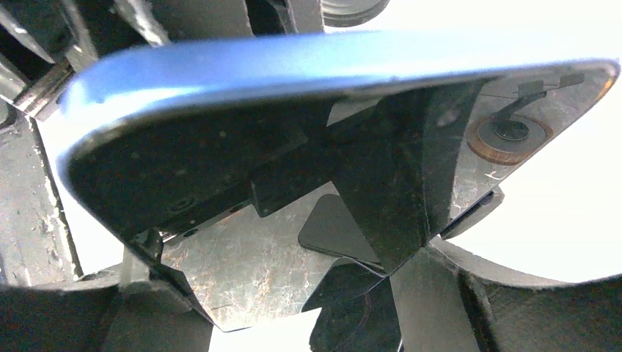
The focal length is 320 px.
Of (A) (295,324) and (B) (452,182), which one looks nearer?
(B) (452,182)

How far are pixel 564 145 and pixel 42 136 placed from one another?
0.501m

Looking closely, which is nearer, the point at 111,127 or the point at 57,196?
the point at 111,127

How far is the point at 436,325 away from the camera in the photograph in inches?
3.33

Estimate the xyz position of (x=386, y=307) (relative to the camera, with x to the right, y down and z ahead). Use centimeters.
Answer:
(6.4, 10.8, 26.2)

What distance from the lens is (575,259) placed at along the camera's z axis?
0.892 feet

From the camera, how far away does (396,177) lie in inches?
3.11

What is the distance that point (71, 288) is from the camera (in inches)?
2.00

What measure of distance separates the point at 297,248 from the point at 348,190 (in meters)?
0.026

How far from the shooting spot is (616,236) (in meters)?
0.275

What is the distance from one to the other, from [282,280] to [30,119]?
1.160 ft

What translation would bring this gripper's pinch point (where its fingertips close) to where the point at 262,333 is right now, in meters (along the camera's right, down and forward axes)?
(-0.038, 0.116, 0.118)

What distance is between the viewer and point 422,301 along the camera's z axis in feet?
0.311

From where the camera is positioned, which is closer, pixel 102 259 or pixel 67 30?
pixel 67 30

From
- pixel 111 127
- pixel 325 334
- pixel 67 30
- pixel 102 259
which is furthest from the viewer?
pixel 102 259

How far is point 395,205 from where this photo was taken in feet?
0.285

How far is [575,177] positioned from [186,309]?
34.1cm

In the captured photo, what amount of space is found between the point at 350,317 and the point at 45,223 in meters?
0.290

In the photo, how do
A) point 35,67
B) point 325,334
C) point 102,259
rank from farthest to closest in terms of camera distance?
point 102,259, point 325,334, point 35,67

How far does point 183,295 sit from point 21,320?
4.8 cm

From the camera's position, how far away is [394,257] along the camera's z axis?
0.106 m

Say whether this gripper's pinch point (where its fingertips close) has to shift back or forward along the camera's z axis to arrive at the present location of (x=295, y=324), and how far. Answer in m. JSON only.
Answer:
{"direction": "forward", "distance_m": 0.116}

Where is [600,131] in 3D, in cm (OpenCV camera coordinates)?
(27.2, -4.3, 29.4)

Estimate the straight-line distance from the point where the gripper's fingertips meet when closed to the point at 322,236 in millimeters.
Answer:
58

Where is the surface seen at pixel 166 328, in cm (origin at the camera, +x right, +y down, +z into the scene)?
(-3.7, 3.9, 8.1)

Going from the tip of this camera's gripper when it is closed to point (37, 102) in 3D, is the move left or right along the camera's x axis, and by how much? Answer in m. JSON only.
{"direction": "left", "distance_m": 0.079}

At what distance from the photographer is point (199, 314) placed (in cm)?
10.3
